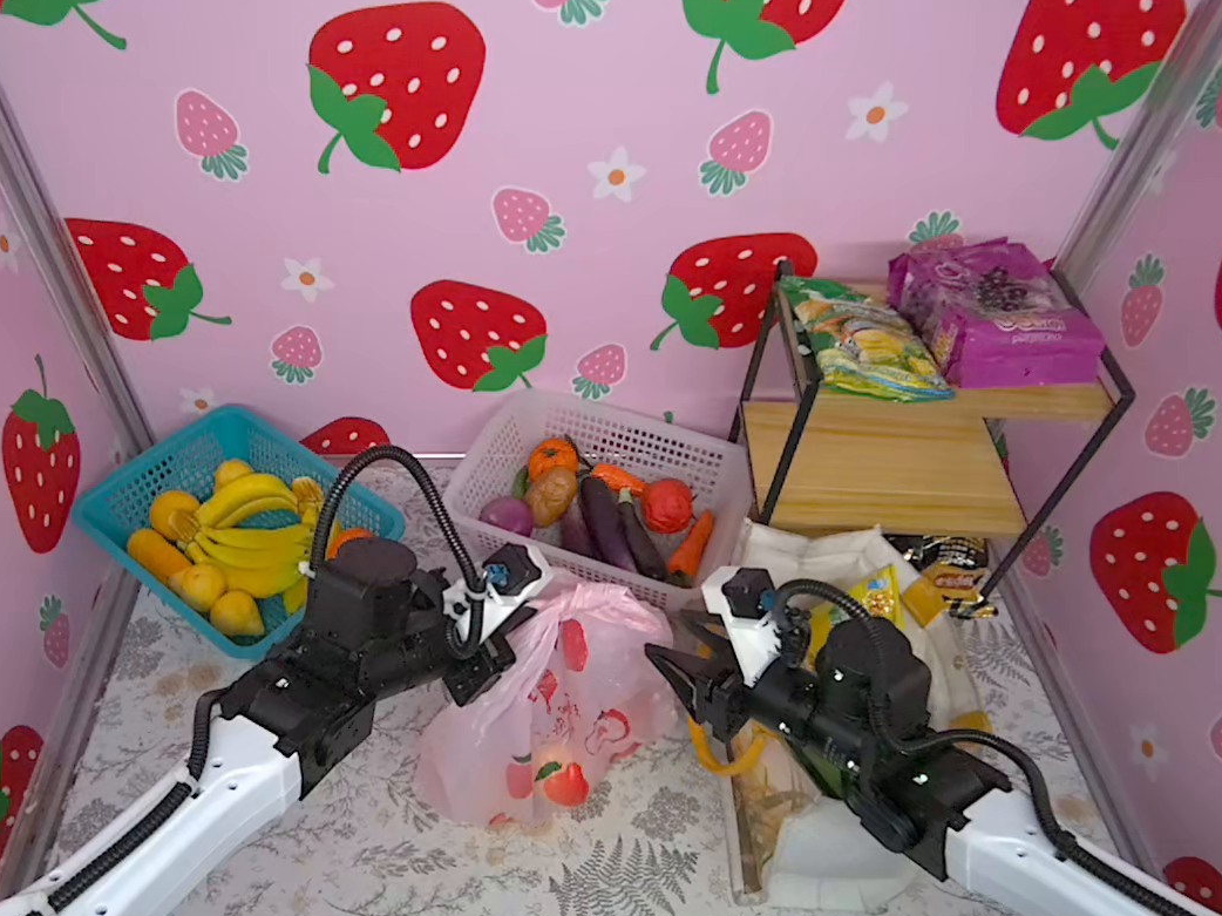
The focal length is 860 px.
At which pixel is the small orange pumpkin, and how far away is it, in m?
(551, 453), 1.177 m
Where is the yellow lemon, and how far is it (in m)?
(231, 611), 1.031 m
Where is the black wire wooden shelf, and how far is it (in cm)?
(991, 460), 101.4 cm
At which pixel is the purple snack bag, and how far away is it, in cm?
(993, 313), 80.1 cm
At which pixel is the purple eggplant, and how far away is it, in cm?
(604, 530), 111.3 cm
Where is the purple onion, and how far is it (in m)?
(511, 513), 1.116 m
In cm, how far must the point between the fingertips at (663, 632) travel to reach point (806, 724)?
15.2
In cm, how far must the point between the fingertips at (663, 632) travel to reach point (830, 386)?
27.3
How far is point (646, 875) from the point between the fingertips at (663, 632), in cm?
27.5
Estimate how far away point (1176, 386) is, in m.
0.877
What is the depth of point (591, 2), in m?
0.835
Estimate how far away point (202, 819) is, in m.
0.489
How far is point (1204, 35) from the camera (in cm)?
82.6
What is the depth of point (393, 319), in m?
1.111
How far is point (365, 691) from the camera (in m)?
0.596
